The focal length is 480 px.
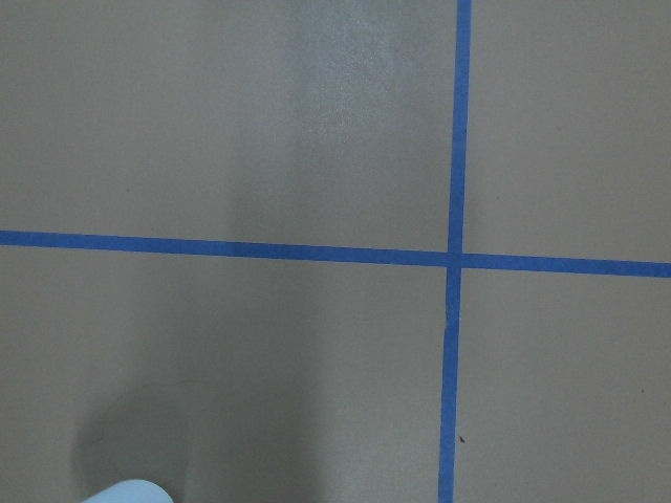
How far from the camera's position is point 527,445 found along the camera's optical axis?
1.049 ft

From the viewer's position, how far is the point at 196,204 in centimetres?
33.3

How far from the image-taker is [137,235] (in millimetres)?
331

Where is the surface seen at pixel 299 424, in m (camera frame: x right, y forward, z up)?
(-0.024, 0.321, -0.116)

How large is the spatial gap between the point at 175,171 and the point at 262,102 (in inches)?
3.04

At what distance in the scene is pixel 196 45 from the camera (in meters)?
0.341

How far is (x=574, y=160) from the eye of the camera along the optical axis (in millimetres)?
333

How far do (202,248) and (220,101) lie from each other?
0.104m

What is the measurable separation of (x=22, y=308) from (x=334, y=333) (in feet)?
0.698

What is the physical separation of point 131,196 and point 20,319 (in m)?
0.111

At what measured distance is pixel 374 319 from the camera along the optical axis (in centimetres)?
32.6

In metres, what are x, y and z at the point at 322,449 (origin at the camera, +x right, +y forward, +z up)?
(-0.009, 0.320, -0.132)

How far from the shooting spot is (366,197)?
1.090 feet

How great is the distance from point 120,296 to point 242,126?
0.143 m

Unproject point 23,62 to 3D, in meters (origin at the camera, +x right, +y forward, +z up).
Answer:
(-0.221, 0.341, 0.133)

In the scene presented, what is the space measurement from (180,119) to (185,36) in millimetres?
61

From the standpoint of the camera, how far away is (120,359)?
12.78 inches

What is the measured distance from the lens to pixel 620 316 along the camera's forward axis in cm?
32.6
